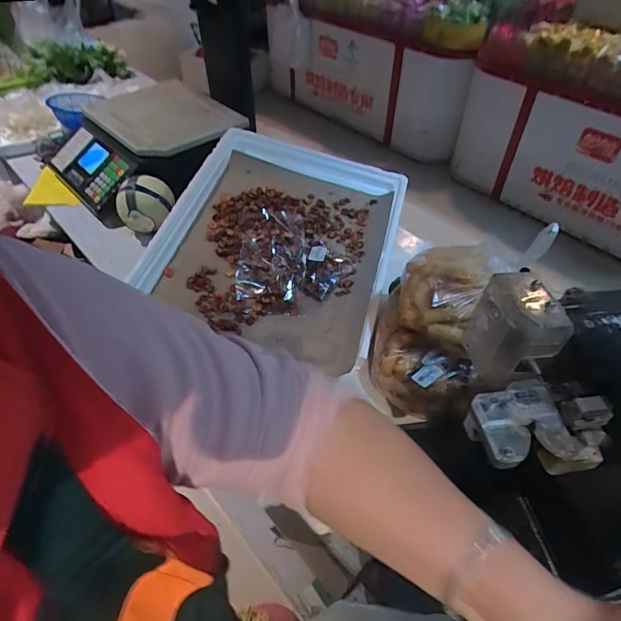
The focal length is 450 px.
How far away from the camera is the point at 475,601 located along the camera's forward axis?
0.797 feet

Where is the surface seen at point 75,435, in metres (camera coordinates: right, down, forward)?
(-0.096, 0.051, 0.183)

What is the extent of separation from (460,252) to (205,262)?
457mm

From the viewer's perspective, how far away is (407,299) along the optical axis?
0.692 metres

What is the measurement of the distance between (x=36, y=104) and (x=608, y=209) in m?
2.153

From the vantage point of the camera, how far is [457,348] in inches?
25.84

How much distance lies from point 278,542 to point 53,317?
3.960 feet

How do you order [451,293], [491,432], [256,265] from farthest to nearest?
[256,265] → [451,293] → [491,432]

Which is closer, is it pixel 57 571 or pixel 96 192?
pixel 57 571

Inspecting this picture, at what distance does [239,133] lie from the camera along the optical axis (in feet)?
3.324

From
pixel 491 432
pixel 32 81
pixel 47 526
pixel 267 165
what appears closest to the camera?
pixel 47 526

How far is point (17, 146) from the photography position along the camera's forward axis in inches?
46.42

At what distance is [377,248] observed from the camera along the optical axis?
2.985 feet

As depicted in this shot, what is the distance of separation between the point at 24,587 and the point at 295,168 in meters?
0.975

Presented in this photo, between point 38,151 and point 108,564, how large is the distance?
1256 millimetres

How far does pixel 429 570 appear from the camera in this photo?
264 millimetres

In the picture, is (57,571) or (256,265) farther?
(256,265)

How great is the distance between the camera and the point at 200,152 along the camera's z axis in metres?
0.956

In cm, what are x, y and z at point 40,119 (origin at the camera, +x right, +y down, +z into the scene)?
(-72.5, -51.3, 119.6)

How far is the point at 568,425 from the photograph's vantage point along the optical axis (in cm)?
33.1

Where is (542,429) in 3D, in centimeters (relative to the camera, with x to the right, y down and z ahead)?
(17.1, 8.8, 32.9)

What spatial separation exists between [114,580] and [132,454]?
57 mm

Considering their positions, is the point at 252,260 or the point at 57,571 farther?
the point at 252,260
